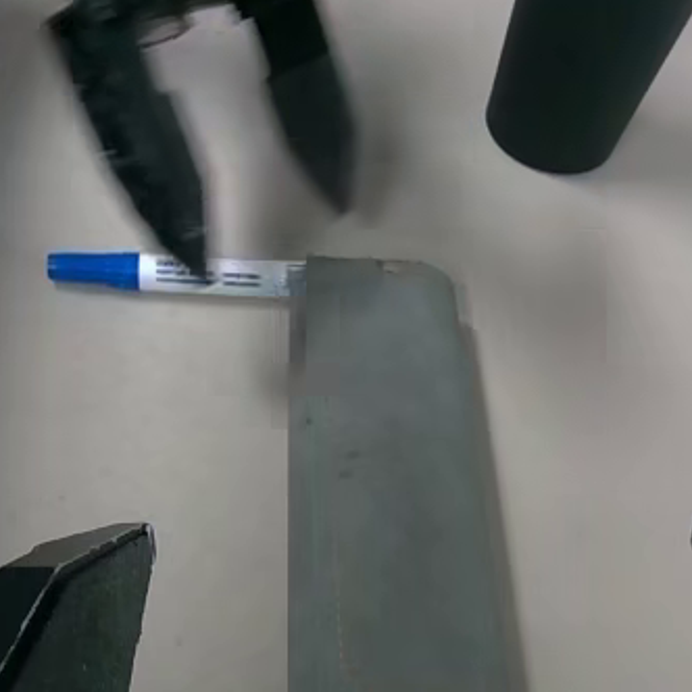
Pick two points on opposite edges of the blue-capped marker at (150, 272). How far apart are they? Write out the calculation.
True size ≈ 8.0 cm
Opposite edges: (48, 267), (296, 280)
Size in pixels = √((296 − 48)² + (280 − 267)²) = 248 px
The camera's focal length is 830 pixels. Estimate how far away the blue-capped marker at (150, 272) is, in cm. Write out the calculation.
Distance = focal length × true size / size in pixels = 830 × 8.0 / 248 = 26.8 cm
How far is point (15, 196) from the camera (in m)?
0.280
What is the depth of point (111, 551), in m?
0.090
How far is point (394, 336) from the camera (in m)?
0.260
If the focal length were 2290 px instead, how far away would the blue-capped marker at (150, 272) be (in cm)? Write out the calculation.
Distance = focal length × true size / size in pixels = 2290 × 8.0 / 248 = 73.9 cm
